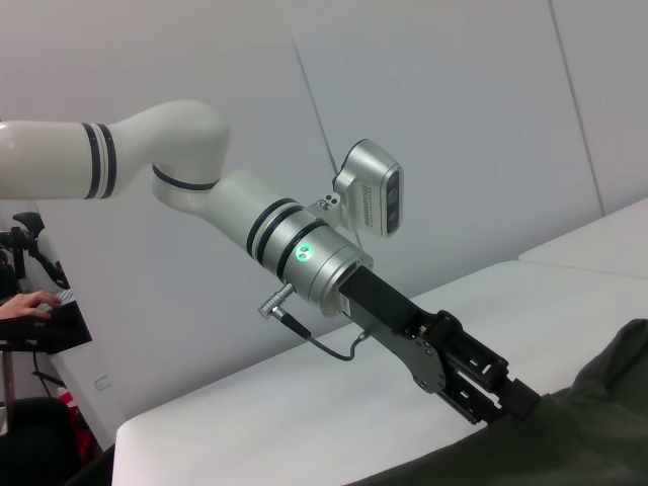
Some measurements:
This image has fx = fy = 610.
* **dist the surface at <7, 28> to the surface at <434, 225>:** 64.2 centimeters
* **the surface at <627, 314> camera depth:** 59.6 centimeters
* **the surface at <124, 326> → the surface at <627, 314> length:** 61.2 centimeters
* **the surface at <478, 115> camera distance:** 94.8 centimeters
